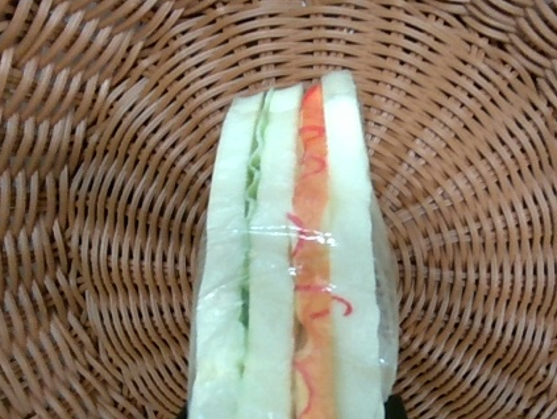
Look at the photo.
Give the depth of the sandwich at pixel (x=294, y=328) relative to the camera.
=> 5 inches
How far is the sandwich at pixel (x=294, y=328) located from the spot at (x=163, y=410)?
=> 5 inches
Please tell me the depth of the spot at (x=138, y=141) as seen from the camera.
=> 9 inches
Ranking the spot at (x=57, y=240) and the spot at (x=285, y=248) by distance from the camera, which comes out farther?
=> The spot at (x=57, y=240)
